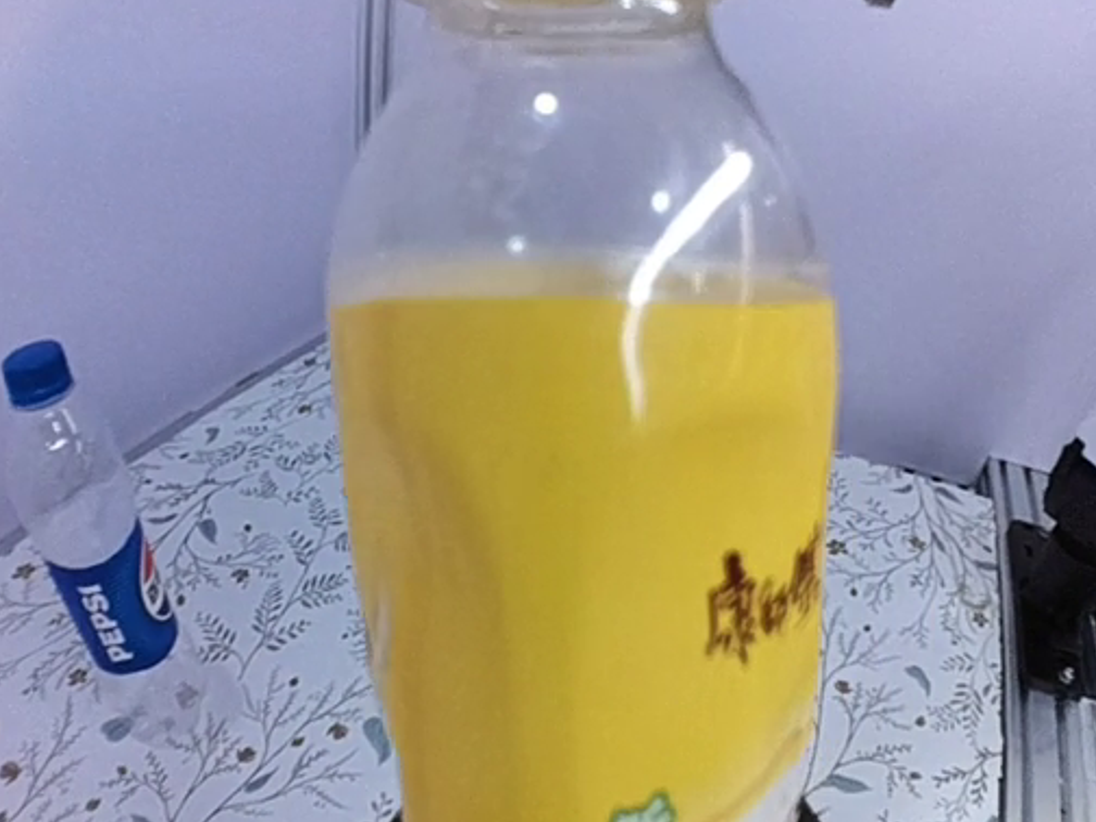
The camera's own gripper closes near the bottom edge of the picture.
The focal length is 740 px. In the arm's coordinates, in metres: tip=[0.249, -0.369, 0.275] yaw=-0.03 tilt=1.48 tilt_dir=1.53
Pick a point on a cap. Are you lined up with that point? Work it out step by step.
Cap: at (35, 372)
Spot straight below the gripper: (603, 792)
Offset right in the picture ≈ -0.228 m
Offset up in the picture ≈ 0.163 m
Picture right, in the arm's axes = (cos(yaw), sin(yaw)) = (cos(-0.03), sin(-0.03)) = (1.000, -0.030)
Picture up, in the arm's axes = (-sin(yaw), cos(yaw)) = (0.030, 1.000)
Move = offset right · picture right + offset up · picture up = -0.228 · (1.000, -0.030) + 0.163 · (0.030, 1.000) = (-0.223, 0.170) m
Target = tip + move = (0.249, -0.369) + (-0.223, 0.170) = (0.026, -0.199) m
Length of the move = √((-0.223)² + 0.170²) = 0.280 m
Lined up (within 0.02 m)? 0.280 ≥ 0.02, so no
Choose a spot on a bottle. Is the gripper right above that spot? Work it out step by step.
Bottle: at (588, 377)
Spot straight below the gripper: (603, 792)
Offset right in the picture ≈ -0.009 m
Offset up in the picture ≈ -0.016 m, ignoring height (the point only appears above the landing spot because of the viewpoint)
Picture right, in the arm's axes = (cos(yaw), sin(yaw)) = (cos(-0.03), sin(-0.03)) = (1.000, -0.030)
Picture up, in the arm's axes = (-sin(yaw), cos(yaw)) = (0.030, 1.000)
Move = offset right · picture right + offset up · picture up = -0.009 · (1.000, -0.030) + (-0.016) · (0.030, 1.000) = (-0.009, -0.016) m
Target = tip + move = (0.249, -0.369) + (-0.009, -0.016) = (0.240, -0.385) m
Length of the move = √((-0.009)² + (-0.016)²) = 0.018 m
Lined up (within 0.02 m)? 0.018 < 0.02, so yes
